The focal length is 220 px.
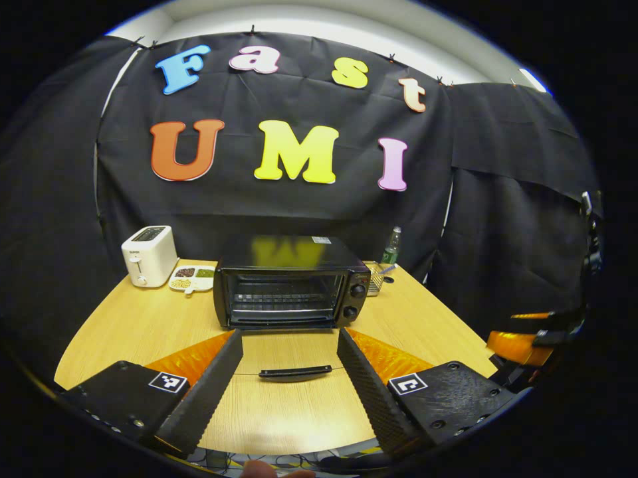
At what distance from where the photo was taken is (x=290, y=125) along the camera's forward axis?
73.3cm

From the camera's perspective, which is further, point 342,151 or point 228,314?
point 342,151

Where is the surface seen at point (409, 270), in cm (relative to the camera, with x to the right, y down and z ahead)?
(48.6, 18.5, 104.8)

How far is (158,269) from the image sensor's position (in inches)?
18.35

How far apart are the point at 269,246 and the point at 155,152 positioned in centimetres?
65.4

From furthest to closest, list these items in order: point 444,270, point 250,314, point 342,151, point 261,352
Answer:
point 444,270, point 342,151, point 250,314, point 261,352

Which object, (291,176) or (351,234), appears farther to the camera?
(351,234)

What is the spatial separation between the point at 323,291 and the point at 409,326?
0.846 ft

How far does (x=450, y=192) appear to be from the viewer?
3.028ft

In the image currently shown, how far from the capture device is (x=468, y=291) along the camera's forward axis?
884 millimetres

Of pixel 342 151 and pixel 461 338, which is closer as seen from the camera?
pixel 461 338

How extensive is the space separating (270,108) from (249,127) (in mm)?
125

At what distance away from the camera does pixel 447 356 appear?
0.37 meters

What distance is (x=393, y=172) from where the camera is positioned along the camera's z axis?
88.2 centimetres

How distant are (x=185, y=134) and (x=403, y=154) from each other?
928mm

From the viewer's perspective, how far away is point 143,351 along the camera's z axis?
26.0cm

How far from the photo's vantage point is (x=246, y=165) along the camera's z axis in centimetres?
73.5

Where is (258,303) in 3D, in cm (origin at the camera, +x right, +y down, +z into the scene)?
(-13.8, 17.0, 46.0)

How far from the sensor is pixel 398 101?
30.39 inches

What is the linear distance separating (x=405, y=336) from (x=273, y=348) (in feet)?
1.03

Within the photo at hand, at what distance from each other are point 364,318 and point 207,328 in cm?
38.2

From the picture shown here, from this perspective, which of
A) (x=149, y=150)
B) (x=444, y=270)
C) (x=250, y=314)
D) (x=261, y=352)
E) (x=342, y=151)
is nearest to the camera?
(x=261, y=352)

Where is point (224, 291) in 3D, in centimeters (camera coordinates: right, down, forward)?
(-17.8, 11.3, 36.5)
